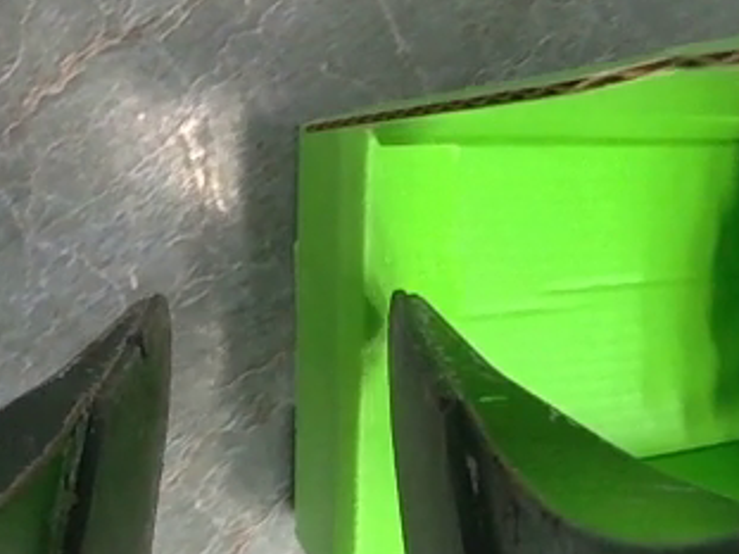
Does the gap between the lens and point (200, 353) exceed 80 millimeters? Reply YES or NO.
YES
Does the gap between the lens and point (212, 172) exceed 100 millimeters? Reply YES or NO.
YES
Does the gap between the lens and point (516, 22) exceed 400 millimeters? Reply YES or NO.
NO
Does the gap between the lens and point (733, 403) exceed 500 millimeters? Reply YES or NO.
NO
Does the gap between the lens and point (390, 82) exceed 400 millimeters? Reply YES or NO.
NO
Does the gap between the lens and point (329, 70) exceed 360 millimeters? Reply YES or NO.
NO
